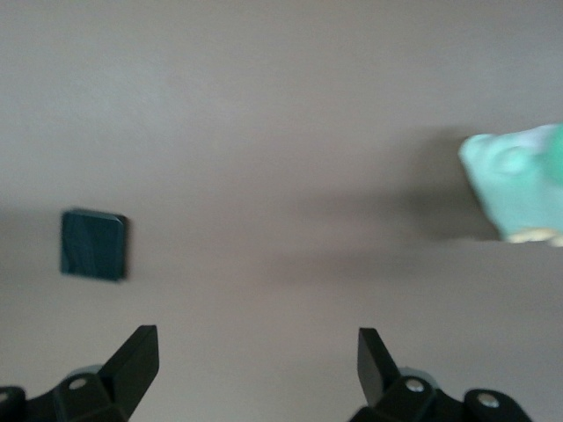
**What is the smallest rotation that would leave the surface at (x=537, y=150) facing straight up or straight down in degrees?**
89

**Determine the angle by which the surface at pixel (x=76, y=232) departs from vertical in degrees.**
89

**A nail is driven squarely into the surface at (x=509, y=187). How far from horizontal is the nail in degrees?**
9

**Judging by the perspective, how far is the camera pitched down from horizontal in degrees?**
79

